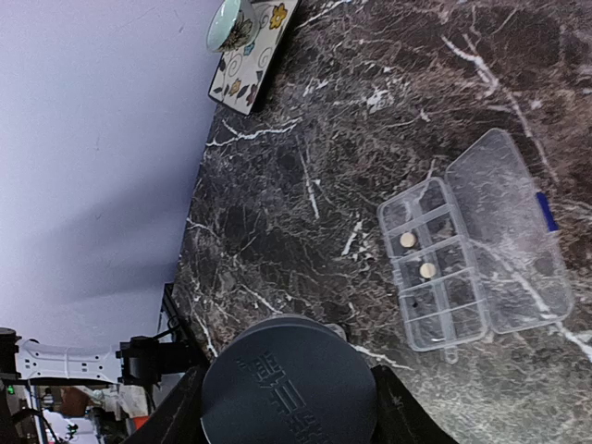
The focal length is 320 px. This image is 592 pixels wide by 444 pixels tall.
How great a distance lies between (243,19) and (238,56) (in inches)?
4.02

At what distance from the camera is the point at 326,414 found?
0.076 metres

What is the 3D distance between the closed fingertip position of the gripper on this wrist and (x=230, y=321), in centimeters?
39.9

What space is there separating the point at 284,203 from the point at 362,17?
25.3 centimetres

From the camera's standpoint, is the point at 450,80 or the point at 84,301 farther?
the point at 84,301

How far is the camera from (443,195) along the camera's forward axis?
0.775 feet

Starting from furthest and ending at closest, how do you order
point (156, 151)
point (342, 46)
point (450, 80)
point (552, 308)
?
point (156, 151), point (342, 46), point (450, 80), point (552, 308)

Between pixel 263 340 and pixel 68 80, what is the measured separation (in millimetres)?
631

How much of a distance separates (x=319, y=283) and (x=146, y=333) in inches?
23.91

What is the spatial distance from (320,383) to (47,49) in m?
0.673

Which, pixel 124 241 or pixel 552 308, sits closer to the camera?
pixel 552 308

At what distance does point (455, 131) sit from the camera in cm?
22.9

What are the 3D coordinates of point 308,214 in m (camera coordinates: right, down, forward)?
(0.024, -0.010, 0.361)

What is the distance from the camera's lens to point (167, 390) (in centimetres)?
67.6

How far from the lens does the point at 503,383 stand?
17.4 cm

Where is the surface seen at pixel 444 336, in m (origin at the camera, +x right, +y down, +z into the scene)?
(0.125, 0.090, 0.219)

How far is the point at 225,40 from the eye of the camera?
0.445 m

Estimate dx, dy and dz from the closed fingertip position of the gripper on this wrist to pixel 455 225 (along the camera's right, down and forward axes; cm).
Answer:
(12.8, -5.0, 12.5)

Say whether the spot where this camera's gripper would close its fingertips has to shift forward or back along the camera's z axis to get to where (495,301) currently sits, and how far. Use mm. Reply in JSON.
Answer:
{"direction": "forward", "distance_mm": 99}

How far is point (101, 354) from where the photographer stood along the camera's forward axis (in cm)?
43.5

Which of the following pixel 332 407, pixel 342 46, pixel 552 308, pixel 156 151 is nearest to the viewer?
pixel 332 407

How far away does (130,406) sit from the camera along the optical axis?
0.815m

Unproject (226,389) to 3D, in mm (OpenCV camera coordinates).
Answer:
(-17, 46, 78)

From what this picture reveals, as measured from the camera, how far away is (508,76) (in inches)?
7.53

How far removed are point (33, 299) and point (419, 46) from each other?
2.699 feet

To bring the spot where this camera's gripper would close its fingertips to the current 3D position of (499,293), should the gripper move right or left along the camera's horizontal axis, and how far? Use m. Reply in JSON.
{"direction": "right", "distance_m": 0.153}

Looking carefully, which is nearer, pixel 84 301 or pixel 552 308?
pixel 552 308
